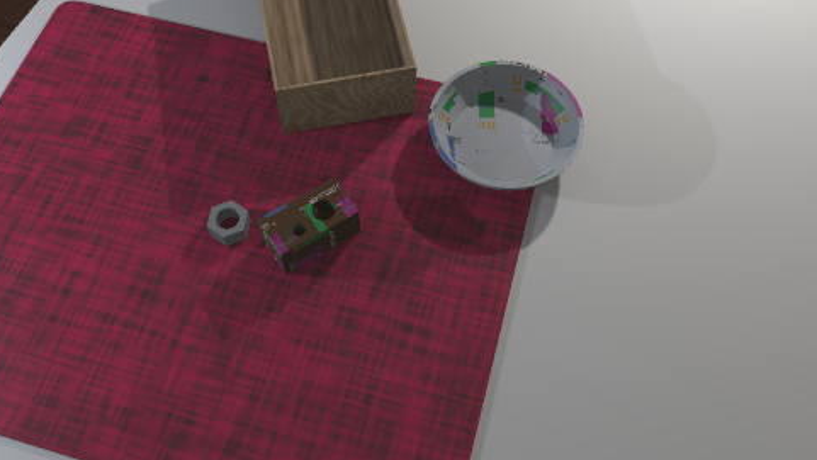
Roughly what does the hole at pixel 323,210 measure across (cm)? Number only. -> 2.0
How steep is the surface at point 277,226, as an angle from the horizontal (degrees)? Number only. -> 1
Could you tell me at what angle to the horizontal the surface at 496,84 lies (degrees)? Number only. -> 50
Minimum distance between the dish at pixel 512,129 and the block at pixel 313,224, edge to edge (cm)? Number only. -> 9.1
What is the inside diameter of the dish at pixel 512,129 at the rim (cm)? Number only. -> 13.0
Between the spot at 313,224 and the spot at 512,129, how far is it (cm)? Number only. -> 21.3
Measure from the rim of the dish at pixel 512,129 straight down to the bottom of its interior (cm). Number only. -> 2.6
